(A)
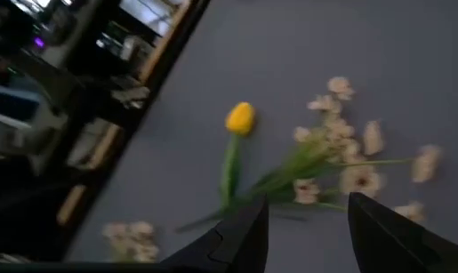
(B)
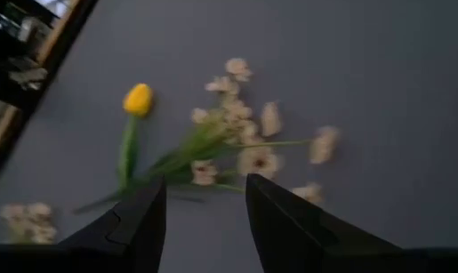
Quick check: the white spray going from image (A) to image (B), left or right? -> Left
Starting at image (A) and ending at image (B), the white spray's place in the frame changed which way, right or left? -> Left
